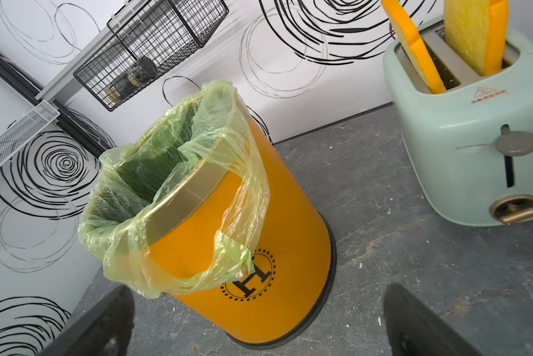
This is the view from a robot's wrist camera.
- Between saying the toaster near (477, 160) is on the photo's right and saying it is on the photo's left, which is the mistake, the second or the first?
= the second
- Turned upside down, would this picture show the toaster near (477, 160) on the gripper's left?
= yes
